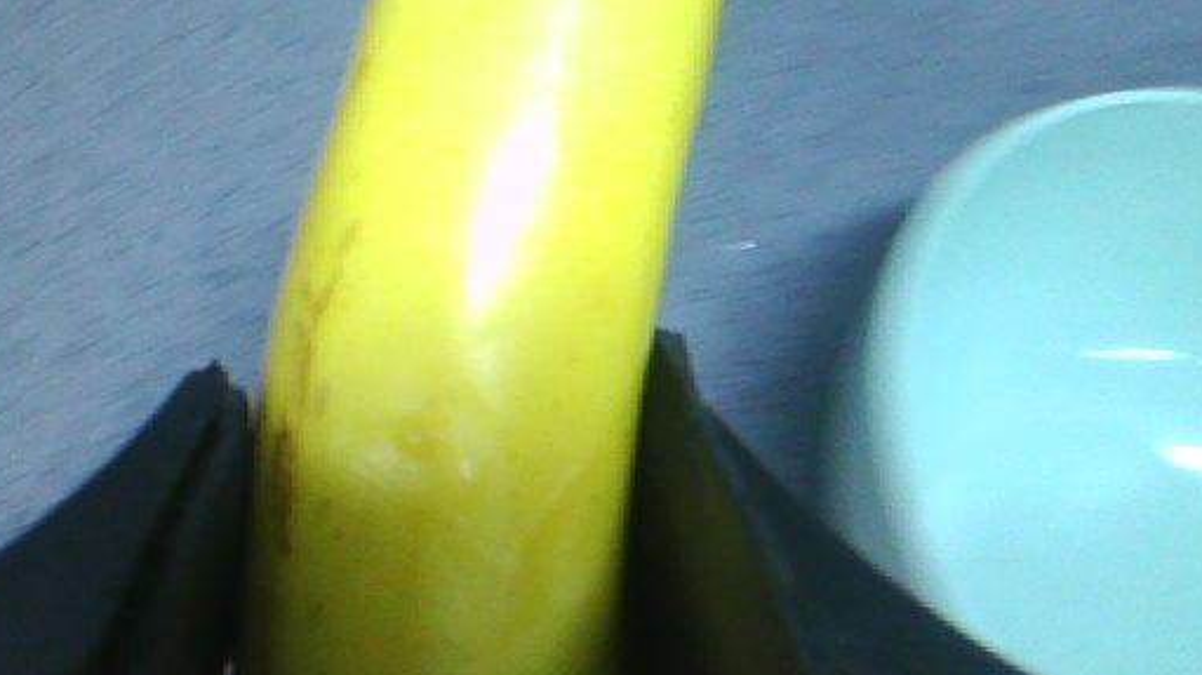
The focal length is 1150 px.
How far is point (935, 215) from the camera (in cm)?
24.9
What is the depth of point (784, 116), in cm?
39.4
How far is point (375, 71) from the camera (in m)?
0.114
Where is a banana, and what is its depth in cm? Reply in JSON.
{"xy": [466, 309], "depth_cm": 10.2}
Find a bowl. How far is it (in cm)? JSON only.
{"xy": [1019, 431], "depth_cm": 32.6}
